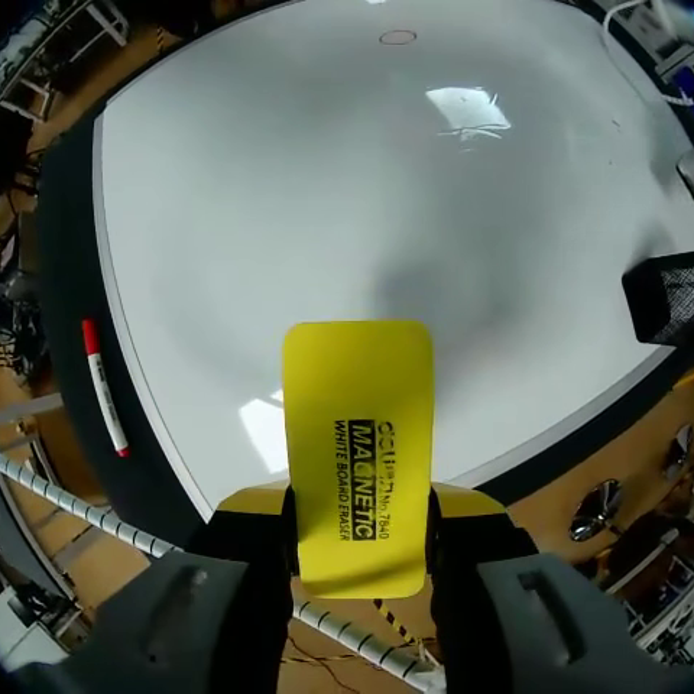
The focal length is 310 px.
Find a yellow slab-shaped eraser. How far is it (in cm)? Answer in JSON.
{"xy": [359, 379], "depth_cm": 8.9}
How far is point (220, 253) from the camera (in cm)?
21.0
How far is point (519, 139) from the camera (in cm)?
19.5
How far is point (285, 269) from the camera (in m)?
0.211
